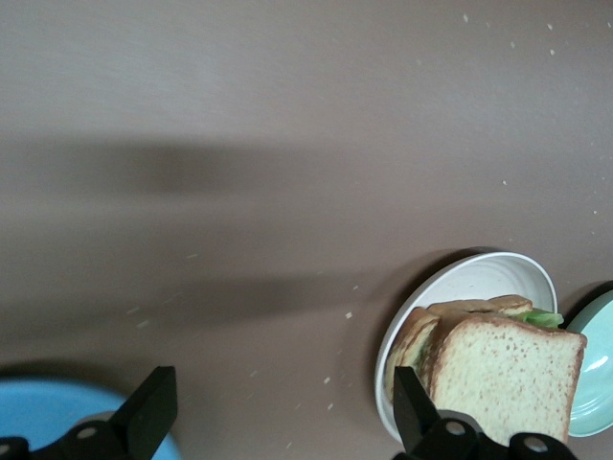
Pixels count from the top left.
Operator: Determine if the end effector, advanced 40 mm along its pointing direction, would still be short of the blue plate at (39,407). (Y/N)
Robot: Y
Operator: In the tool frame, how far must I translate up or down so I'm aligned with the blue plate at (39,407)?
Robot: Go 50 mm down.
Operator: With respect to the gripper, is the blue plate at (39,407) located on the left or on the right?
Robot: The blue plate at (39,407)? left.
